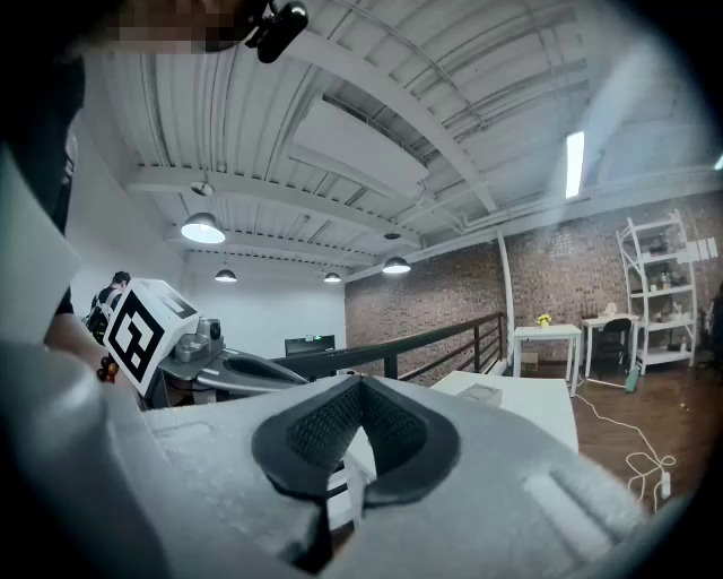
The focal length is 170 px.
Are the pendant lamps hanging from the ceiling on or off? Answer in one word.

On

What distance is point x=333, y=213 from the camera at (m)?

2.50

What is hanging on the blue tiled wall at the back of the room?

The wall is brown brick, not blue tile.

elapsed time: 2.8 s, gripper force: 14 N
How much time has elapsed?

2.8 s

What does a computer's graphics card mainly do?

Renders images for the display

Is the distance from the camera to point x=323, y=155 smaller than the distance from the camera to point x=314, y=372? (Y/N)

N.

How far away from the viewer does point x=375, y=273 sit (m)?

5.28

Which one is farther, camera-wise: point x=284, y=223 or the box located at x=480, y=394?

point x=284, y=223

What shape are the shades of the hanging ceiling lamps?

The lamp shades are dome-shaped.

